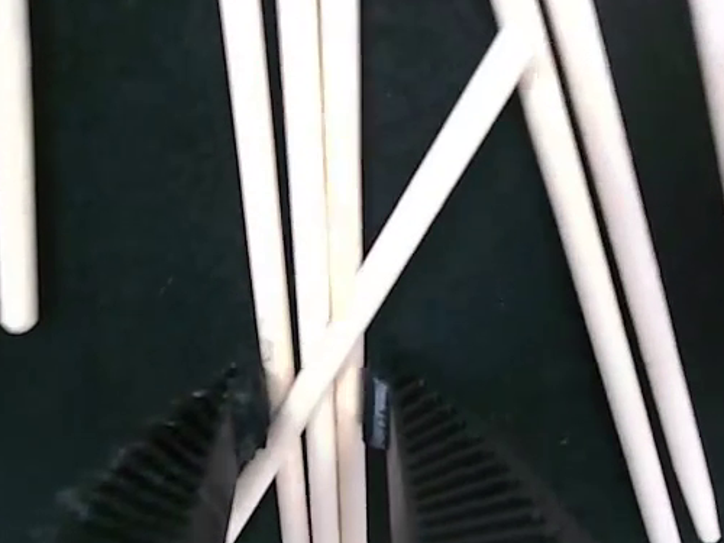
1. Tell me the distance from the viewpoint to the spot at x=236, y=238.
4.4 inches
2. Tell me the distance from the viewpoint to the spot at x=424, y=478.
3.7 inches
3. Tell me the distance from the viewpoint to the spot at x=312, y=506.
5.2 inches
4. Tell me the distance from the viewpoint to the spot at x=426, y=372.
4.9 inches
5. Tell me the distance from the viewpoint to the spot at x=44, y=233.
4.2 inches
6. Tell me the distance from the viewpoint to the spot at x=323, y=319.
4.6 inches
